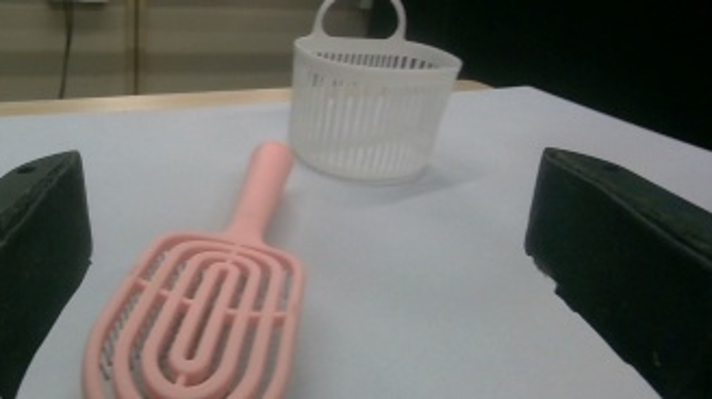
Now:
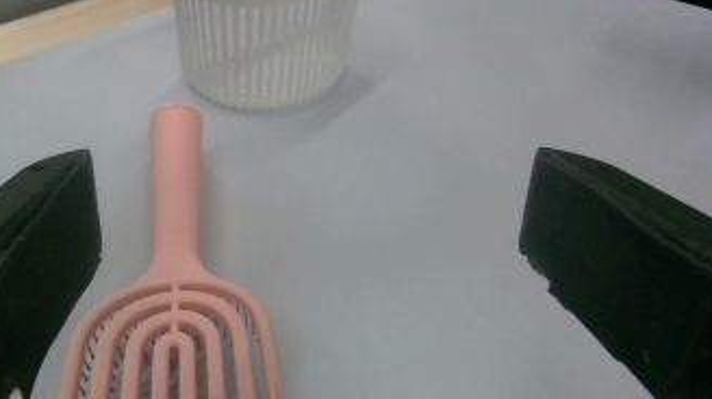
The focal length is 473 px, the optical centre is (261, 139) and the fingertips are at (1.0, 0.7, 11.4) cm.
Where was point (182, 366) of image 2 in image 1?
[227, 281]
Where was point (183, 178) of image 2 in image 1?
[266, 188]
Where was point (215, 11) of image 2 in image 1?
[320, 83]
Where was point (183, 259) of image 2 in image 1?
[250, 233]
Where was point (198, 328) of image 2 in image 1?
[248, 267]
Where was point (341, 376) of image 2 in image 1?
[358, 363]
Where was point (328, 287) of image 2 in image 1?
[366, 302]
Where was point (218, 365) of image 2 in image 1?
[255, 287]
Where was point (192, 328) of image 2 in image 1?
[243, 265]
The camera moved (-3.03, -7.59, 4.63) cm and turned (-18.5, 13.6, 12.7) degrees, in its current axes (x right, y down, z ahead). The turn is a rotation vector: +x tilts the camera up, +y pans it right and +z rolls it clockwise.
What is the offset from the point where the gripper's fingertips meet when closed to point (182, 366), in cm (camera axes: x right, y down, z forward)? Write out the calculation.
In image 1: (227, 281)
Lens distortion: small
With the camera's turn undone = (227, 281) rotated by (18.5, -13.6, -12.7) degrees = (130, 144)
Parallax in y = 144 - 366 = -222 px
Pixels from centre = 144 - 139 = 5 px
Depth = (focal length * move down - pixels from centre * move ahead) / parallax = (473 * (-7.59) - 5 * 4.63) / (-222) = (-3590.07 - 23.15) / (-222) = -3613.22 / (-222) = 16.3 cm
Right of the camera = (x - centre x) * depth / focal length = (182 - 261) * 16.3 / 473 = -2.7 cm
Down from the camera = (y - centre y) * depth / focal length = (366 - 139) * 16.3 / 473 = 7.8 cm
Offset = (right, down, depth) - fingertips = (-2.7, 7.8, 16.3) - (1.0, 0.7, 11.4) = (-3.7, 7.1, 4.9) cm
Between the fingers? no
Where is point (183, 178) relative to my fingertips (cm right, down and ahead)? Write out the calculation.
In image 1: (266, 188)
Lens distortion: small
With the camera's turn undone = (266, 188) rotated by (18.5, -13.6, -12.7) degrees = (144, 44)
Parallax in y = 44 - 178 = -134 px
Pixels from centre = 44 - 139 = -95 px
Depth = (focal length * move down - pixels from centre * move ahead) / parallax = (473 * (-7.59) - (-95) * 4.63) / (-134) = (-3590.07 - (-439.85)) / (-134) = -3150.22 / (-134) = 23.5 cm
Right of the camera = (x - centre x) * depth / focal length = (183 - 261) * 23.5 / 473 = -3.9 cm
Down from the camera = (y - centre y) * depth / focal length = (178 - 139) * 23.5 / 473 = 1.9 cm
Offset = (right, down, depth) - fingertips = (-3.9, 1.9, 23.5) - (1.0, 0.7, 11.4) = (-4.9, 1.2, 12.1) cm
Between the fingers? no
